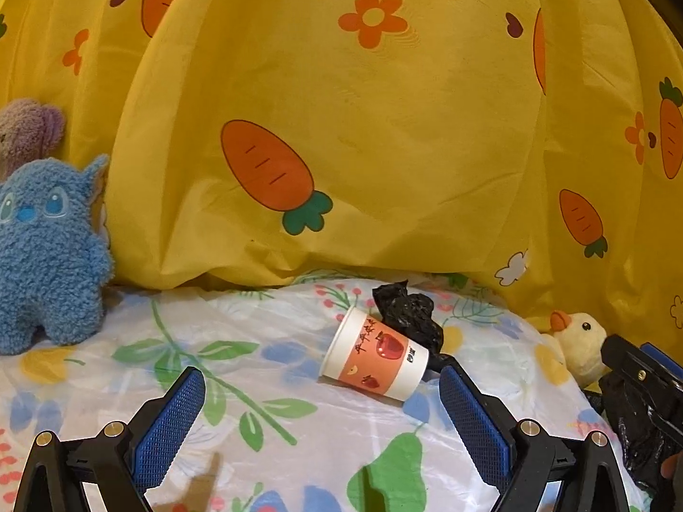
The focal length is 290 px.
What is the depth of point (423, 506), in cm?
15.3
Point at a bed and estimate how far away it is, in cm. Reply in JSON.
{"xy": [87, 390], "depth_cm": 17.4}
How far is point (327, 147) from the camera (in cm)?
30.4
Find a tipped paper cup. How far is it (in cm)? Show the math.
Location: (373, 363)
Opposite edges: (363, 389), (390, 327)
Span in the image = sqrt((390 - 363)**2 + (389 - 327)**2) = 68 px
Physical span ~ 5.7 cm
Distance = focal length * physical span / span in the image = 290 * 5.7 / 68 = 24.3 cm
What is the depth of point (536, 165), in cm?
34.5
